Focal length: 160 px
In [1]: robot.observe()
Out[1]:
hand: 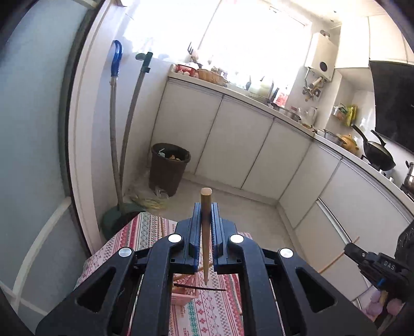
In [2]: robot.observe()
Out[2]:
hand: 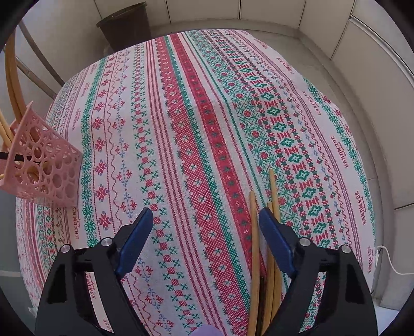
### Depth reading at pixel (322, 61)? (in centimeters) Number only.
56.1

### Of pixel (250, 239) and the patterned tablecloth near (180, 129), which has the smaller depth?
pixel (250, 239)

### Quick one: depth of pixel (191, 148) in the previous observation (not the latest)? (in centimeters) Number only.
117.7

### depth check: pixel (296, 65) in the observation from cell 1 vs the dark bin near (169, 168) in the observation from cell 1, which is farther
pixel (296, 65) in the observation from cell 1

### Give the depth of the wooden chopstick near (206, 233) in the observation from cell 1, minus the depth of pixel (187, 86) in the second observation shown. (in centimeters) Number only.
-5.1

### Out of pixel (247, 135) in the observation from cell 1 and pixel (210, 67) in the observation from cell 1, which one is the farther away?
pixel (210, 67) in the observation from cell 1

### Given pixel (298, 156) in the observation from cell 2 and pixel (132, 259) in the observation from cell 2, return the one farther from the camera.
pixel (298, 156) in the observation from cell 2

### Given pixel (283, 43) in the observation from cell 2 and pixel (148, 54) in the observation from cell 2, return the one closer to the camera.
pixel (148, 54) in the observation from cell 2

